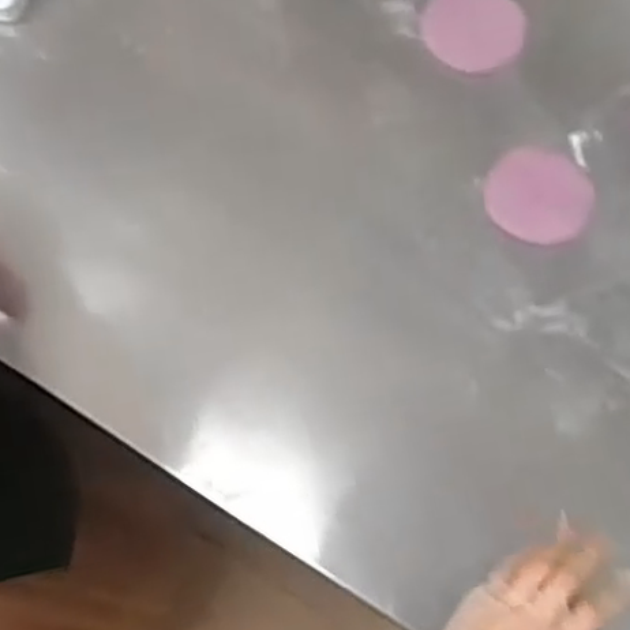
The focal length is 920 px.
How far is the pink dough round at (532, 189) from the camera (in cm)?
71.7
